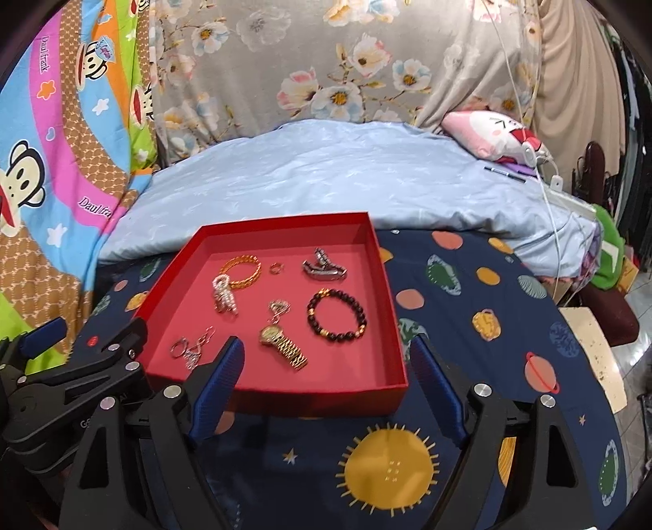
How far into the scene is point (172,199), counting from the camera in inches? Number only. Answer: 19
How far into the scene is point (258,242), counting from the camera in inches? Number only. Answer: 14
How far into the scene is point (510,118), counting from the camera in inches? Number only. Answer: 26
